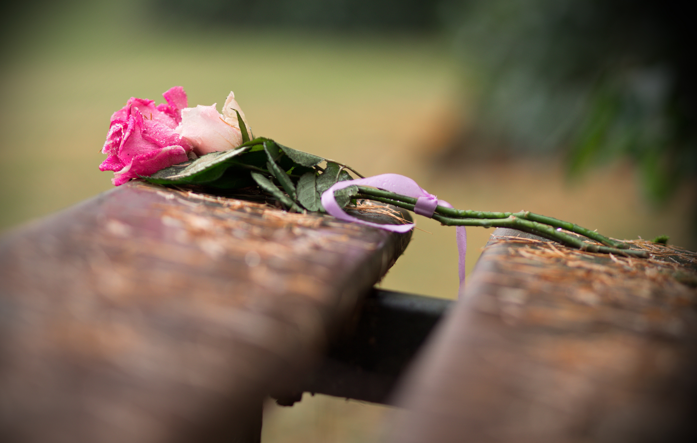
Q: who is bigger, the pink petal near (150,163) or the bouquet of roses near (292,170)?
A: bouquet of roses
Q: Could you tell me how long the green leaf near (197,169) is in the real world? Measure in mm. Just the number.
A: 65
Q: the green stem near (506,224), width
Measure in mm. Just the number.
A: 7
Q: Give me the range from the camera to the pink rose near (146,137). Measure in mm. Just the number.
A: 450
